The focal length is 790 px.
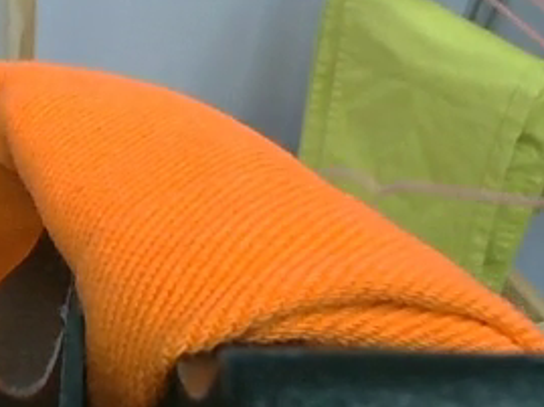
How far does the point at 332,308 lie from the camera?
8.1 centimetres

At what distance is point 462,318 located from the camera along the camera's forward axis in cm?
8.4

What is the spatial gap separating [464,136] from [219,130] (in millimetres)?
580

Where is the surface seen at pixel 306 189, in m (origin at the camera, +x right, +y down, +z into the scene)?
(0.004, -0.002, 0.094)

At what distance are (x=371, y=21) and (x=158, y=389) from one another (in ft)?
2.16

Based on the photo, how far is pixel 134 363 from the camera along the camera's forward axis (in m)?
0.08

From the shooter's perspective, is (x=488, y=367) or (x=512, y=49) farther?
(x=512, y=49)

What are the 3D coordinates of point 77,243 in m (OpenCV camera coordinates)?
(-0.022, 0.005, 0.087)

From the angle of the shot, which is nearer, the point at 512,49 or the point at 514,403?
the point at 514,403

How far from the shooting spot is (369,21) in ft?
2.31

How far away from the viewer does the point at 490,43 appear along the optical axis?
0.64 metres

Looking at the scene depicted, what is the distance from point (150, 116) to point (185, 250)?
27 mm

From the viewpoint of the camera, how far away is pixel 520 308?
2.911 ft

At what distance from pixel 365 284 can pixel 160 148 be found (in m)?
0.03

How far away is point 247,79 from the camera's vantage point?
0.90 meters

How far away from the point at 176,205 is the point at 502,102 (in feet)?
1.89

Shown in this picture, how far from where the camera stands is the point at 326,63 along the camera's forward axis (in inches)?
29.73

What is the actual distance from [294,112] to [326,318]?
0.91m

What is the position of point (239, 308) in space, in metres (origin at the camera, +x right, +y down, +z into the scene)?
(-0.003, 0.010, 0.076)

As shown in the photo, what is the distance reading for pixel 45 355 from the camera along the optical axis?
73 millimetres
